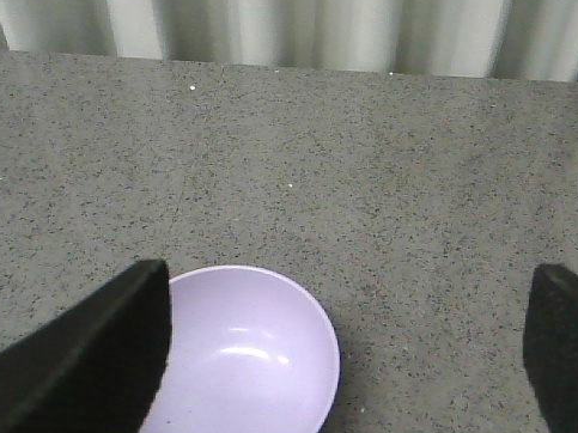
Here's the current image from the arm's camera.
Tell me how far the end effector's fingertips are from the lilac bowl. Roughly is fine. About 0.28 meters
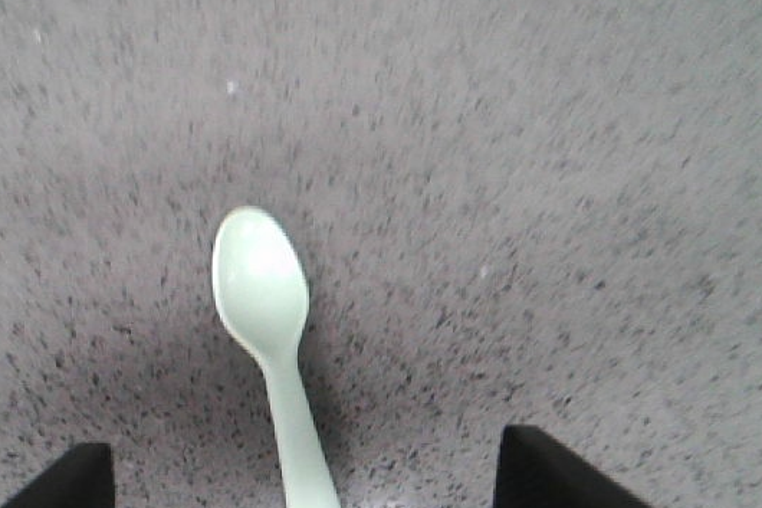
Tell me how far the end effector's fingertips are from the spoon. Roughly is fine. About 0.14 meters
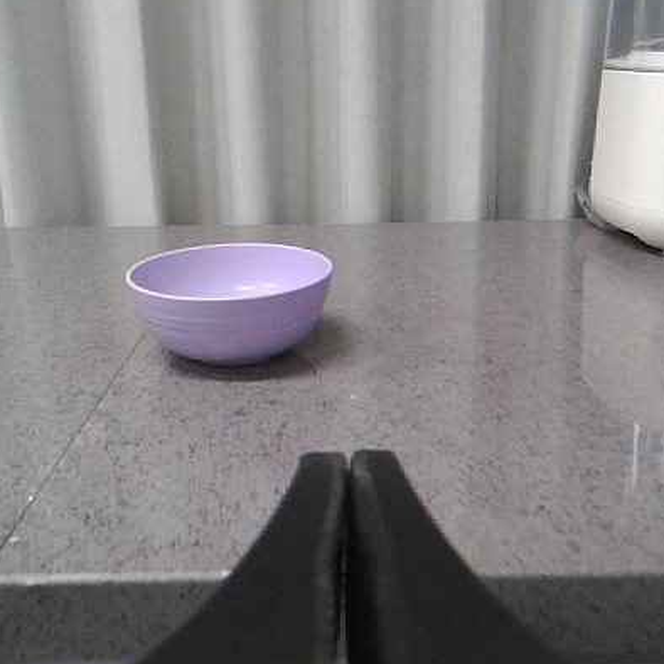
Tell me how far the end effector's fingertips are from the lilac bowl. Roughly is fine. About 0.38 meters
